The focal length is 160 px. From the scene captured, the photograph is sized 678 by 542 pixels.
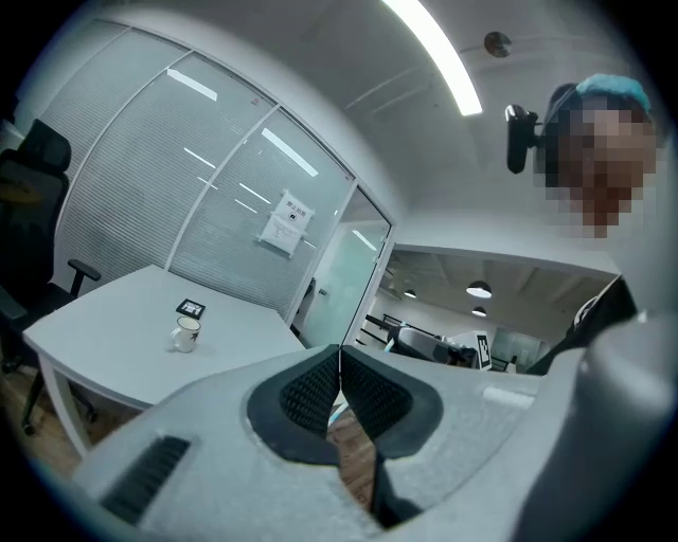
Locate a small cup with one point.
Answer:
[185, 336]

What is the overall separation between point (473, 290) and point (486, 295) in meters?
0.312

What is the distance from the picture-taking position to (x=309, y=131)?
4.117ft

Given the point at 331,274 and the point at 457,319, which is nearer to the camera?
the point at 331,274

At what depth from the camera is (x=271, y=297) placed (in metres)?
1.363

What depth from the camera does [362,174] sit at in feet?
5.736

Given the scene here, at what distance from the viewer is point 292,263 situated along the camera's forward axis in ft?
4.713

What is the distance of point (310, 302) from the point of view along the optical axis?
268.2cm

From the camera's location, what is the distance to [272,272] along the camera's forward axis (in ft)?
4.374

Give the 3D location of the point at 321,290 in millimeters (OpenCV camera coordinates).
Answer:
(-290, 351, 2577)

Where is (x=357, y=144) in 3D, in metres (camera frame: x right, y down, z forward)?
(0.217, -1.491, 1.625)

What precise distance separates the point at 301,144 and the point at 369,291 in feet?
6.237

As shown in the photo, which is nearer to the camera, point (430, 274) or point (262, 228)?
point (262, 228)

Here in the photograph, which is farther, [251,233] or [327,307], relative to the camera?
[327,307]

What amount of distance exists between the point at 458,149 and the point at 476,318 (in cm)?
544.1

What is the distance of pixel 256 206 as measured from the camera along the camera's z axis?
3.773 feet

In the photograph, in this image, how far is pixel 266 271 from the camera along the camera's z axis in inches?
50.97

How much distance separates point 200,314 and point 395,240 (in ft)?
7.877
